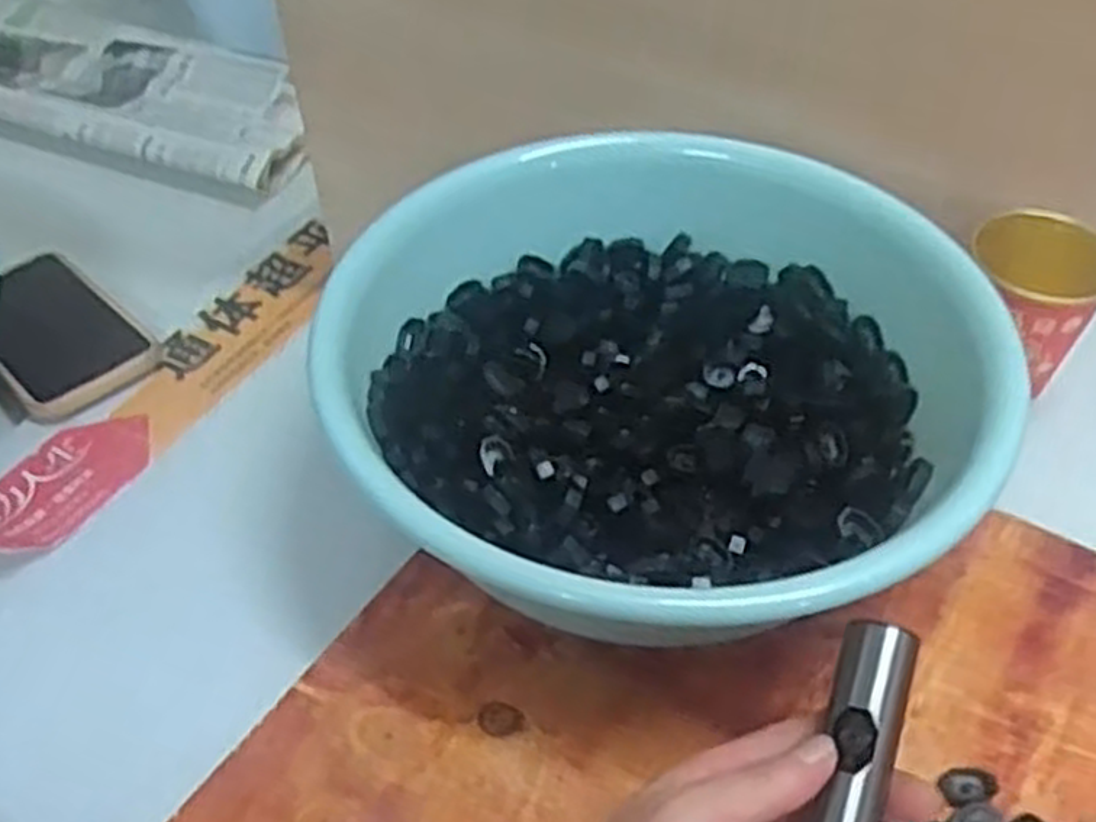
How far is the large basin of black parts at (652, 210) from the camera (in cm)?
50.5
